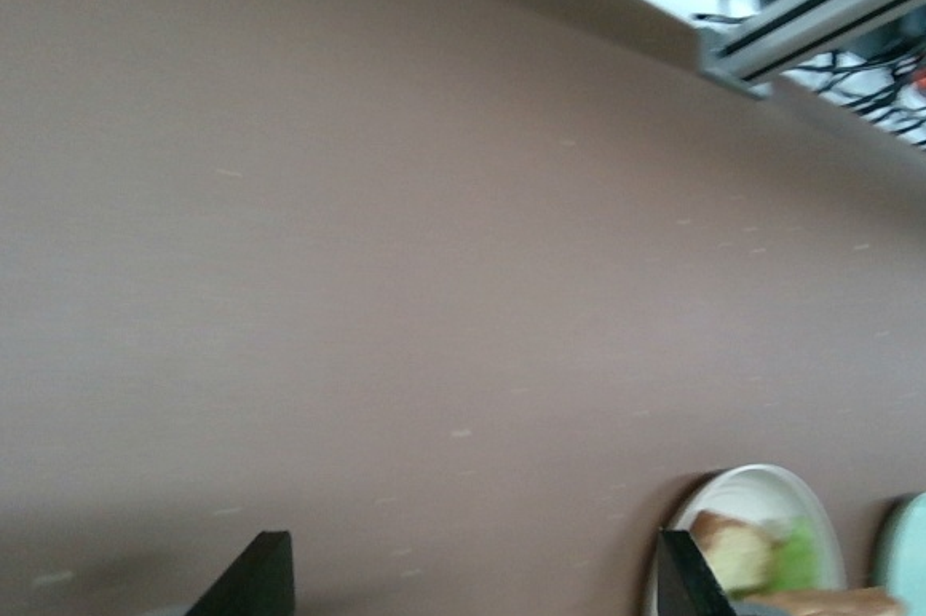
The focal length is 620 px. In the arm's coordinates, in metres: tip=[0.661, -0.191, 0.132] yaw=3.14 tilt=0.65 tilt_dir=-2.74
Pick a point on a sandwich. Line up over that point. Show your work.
Sandwich: pixel (752, 557)
Going straight down, the gripper lands at: (315, 488)
Offset right in the picture ≈ 0.268 m
Offset up in the picture ≈ -0.064 m
Picture right, in the arm's axes = (cos(yaw), sin(yaw)) = (cos(3.14), sin(3.14)) = (-1.000, 0.002)
Picture up, in the arm's axes = (-sin(yaw), cos(yaw)) = (-0.002, -1.000)
Move = offset right × picture right + offset up × picture up = 0.268 × (-1.000, 0.002) + (-0.064) × (-0.002, -1.000) = (-0.268, 0.065) m
New position = tip + move = (0.661, -0.191) + (-0.268, 0.065) = (0.393, -0.126) m
Distance to move = √((-0.268)² + 0.065²) = 0.276 m
Lined up already (within 0.02 m)? 0.276 ≥ 0.02, so no
